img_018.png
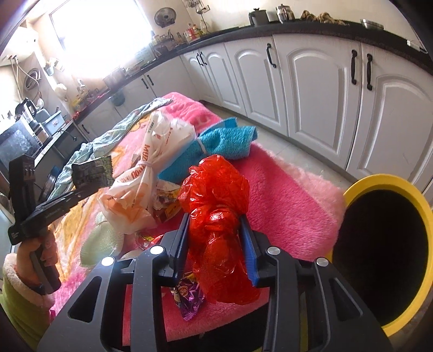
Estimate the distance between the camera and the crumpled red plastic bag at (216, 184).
11.6 cm, roughly.
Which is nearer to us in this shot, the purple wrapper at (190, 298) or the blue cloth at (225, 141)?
It looks like the purple wrapper is nearer.
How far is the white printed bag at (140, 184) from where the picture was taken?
It's about 17.8 cm away.
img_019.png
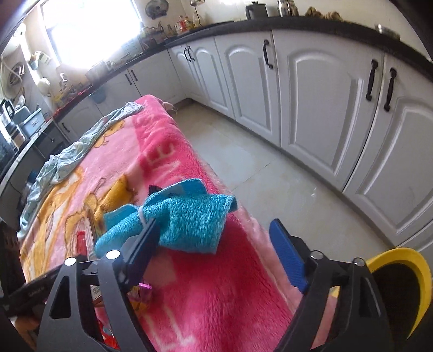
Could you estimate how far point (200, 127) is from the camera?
The camera is 131.2 cm from point (200, 127).
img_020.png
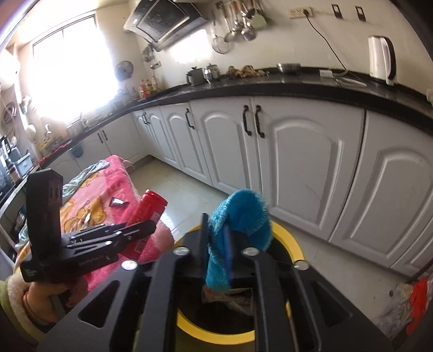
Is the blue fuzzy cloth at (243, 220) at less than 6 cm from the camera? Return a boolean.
False
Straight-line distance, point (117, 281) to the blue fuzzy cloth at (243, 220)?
~9.2 cm
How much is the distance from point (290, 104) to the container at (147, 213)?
It comes to 48.2 cm.
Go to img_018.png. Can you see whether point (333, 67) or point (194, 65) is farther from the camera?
The farther one is point (194, 65).
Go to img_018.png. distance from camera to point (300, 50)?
The depth is 43.4 cm.
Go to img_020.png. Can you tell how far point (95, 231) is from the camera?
16.7 cm, roughly.
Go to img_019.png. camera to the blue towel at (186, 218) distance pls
That's 12.8 cm.
